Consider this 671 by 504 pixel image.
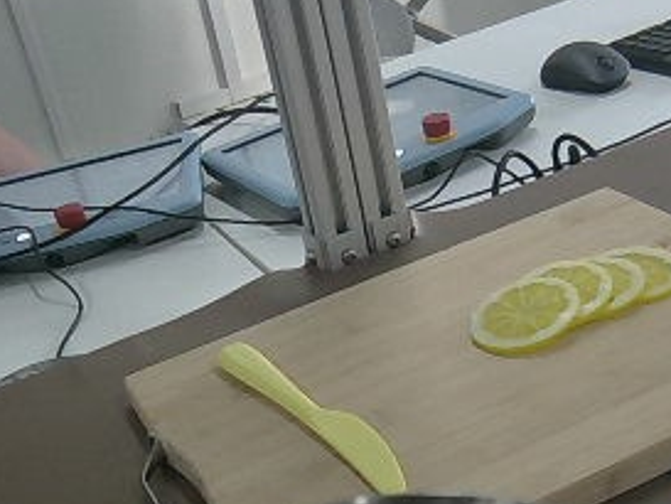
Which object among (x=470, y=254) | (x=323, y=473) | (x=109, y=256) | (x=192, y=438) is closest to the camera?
(x=323, y=473)

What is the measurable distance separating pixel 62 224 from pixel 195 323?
44.3 cm

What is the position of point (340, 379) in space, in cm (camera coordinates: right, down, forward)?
(0.2, 6.5, 58.0)

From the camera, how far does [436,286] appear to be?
653 mm

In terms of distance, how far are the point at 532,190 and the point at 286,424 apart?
0.312m

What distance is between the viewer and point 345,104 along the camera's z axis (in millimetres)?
695

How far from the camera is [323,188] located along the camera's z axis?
0.705 metres

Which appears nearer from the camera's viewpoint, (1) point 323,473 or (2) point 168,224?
(1) point 323,473

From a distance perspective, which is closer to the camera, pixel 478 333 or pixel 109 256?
pixel 478 333

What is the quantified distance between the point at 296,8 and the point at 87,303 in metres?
0.440

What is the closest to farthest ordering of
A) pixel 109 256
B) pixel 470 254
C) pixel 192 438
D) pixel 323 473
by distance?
pixel 323 473, pixel 192 438, pixel 470 254, pixel 109 256

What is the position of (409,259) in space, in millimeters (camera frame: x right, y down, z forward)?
(46, 5, 713)

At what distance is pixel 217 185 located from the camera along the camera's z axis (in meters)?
1.203

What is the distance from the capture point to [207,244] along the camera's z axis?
3.550 ft

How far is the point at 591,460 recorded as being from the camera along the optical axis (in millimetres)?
481

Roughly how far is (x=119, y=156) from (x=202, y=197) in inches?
7.12

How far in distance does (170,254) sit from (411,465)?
24.24 inches

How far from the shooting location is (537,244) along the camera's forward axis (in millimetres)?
677

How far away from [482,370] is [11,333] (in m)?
0.555

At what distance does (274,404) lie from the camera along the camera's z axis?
0.569m

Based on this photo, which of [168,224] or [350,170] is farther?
[168,224]

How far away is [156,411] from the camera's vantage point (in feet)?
1.930

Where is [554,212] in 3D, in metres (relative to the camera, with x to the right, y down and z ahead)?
(0.135, -0.024, 0.713)
